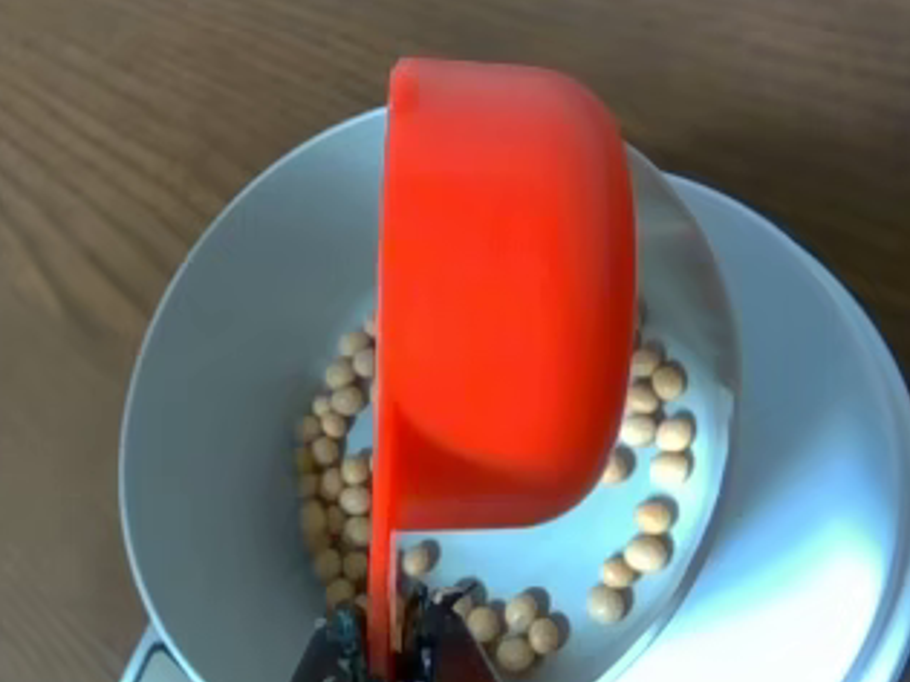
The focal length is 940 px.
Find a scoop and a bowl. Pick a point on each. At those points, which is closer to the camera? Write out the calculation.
Scoop: pixel (504, 209), depth ~ 9.7 cm
Bowl: pixel (267, 296), depth ~ 20.5 cm
Depths: 9.7 < 20.5
Closer: scoop
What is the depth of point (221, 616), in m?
0.178
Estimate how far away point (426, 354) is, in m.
0.094
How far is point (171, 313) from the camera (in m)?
0.194
